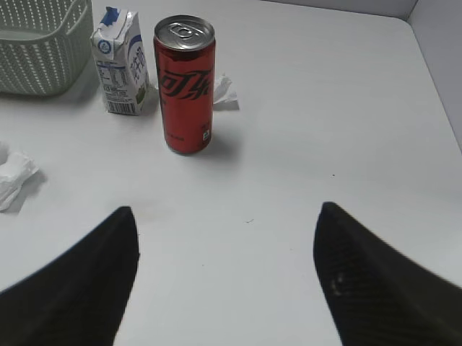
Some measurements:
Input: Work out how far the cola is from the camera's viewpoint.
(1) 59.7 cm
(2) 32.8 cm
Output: 2
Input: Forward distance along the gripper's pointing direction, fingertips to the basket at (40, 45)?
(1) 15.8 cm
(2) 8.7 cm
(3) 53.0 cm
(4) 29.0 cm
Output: 4
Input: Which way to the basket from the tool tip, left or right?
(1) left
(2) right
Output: 1
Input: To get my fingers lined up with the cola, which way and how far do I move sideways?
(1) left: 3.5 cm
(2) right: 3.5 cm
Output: 1
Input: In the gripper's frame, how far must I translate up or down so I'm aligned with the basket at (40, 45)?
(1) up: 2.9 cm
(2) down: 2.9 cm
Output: 1
